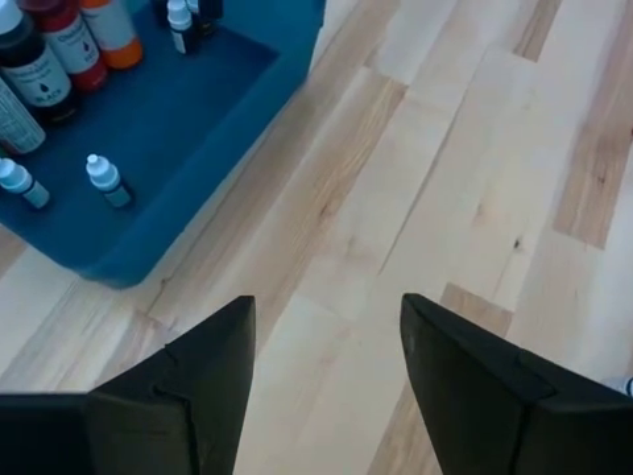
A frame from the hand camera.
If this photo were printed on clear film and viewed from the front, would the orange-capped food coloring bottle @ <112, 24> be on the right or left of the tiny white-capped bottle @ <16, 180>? Right.
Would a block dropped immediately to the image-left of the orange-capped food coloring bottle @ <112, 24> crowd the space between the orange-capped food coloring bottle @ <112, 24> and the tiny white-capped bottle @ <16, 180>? Yes.
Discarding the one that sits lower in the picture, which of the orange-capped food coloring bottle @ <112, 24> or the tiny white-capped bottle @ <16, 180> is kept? The orange-capped food coloring bottle.
